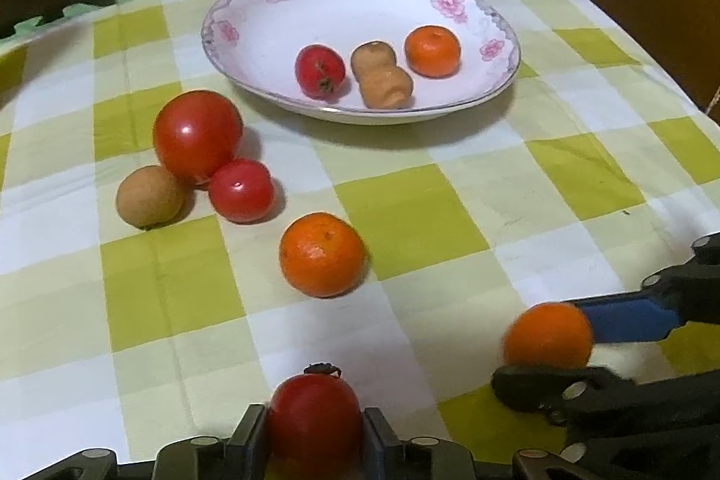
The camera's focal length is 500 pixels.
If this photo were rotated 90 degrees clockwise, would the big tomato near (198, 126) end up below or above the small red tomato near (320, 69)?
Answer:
Above.
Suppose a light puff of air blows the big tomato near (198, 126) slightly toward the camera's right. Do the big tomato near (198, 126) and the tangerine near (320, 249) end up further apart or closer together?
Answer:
Closer together.
